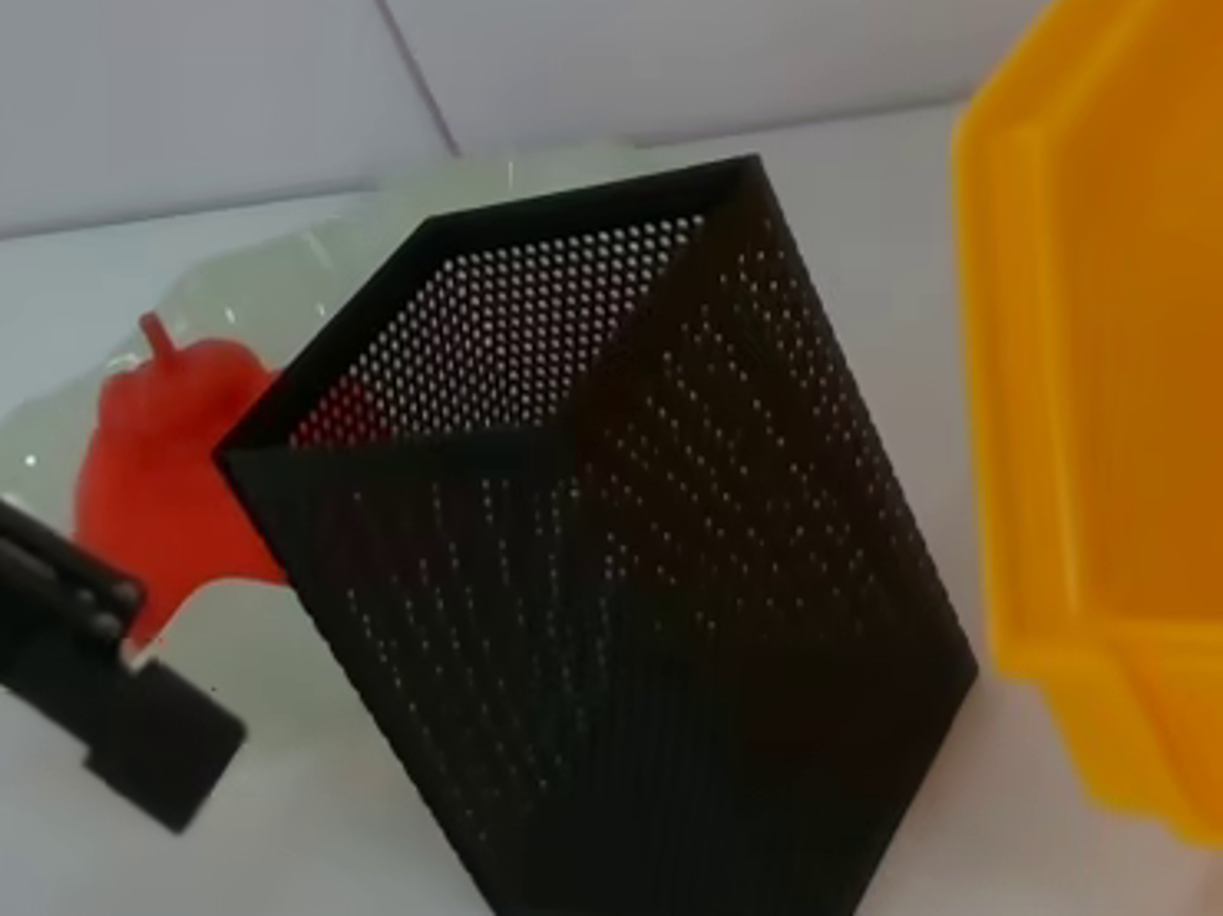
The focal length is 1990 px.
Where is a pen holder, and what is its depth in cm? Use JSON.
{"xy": [570, 491], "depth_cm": 28.6}
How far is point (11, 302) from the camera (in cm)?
88.4
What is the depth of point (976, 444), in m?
0.27
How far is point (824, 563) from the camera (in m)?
0.33
